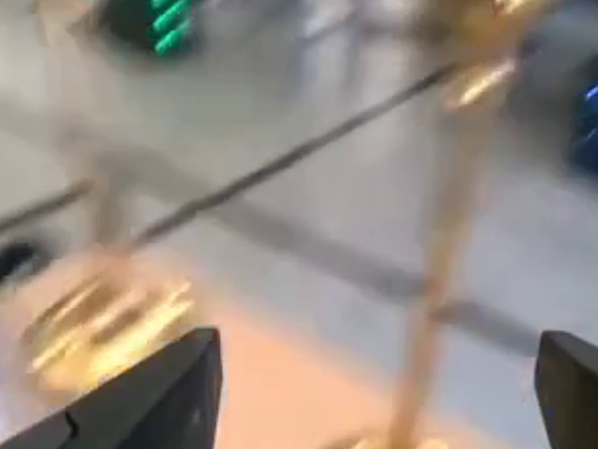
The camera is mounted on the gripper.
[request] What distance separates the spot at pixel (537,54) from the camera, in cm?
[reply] I'd say 299.9 centimeters.
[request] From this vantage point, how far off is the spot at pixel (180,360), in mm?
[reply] Looks like 91 millimeters.
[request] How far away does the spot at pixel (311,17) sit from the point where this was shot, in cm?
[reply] Its depth is about 326.5 centimeters.
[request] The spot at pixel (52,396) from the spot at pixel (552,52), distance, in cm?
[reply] Around 307.3 centimeters.
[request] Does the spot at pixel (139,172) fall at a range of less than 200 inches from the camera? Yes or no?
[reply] Yes.
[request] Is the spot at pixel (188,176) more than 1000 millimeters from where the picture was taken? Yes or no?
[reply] Yes.
